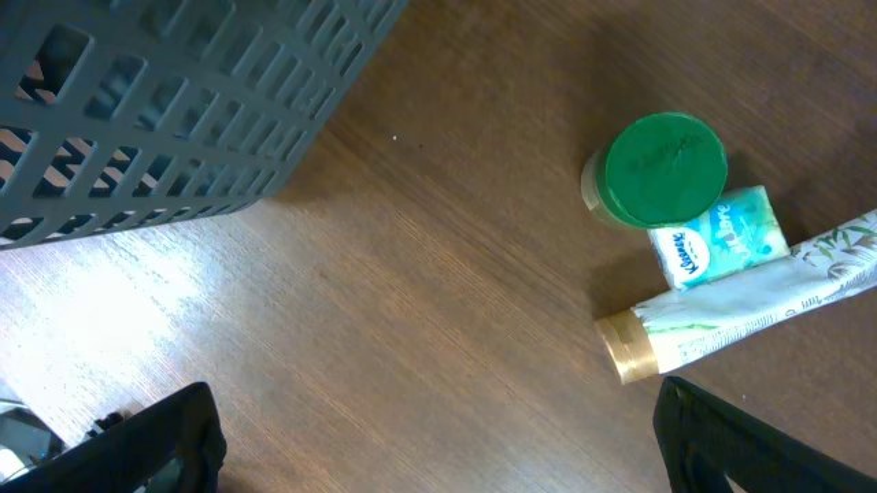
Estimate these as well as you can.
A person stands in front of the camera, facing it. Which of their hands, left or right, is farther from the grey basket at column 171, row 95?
Left
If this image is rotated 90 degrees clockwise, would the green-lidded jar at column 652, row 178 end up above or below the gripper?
Below
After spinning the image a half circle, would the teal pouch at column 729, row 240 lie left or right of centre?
Left
